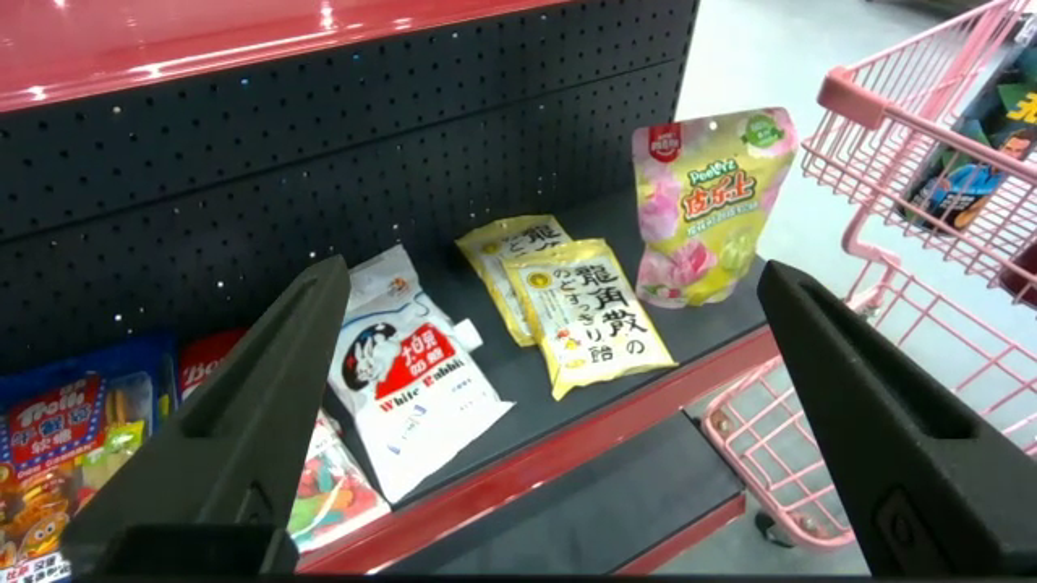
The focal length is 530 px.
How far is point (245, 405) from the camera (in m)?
0.084
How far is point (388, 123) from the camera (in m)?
0.530
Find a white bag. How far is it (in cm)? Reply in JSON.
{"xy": [397, 365], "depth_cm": 48.8}
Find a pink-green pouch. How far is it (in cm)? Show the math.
Pixel: (712, 204)
Opposite edges: (714, 115), (719, 301)
Size in pixels = √((719 - 714)² + (301 - 115)²) = 186 px
Real size ≈ 20.0 cm
Distance from the camera = focal length · real size / size in pixels = 530 · 20.0 / 186 = 57.0 cm
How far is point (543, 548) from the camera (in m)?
0.788
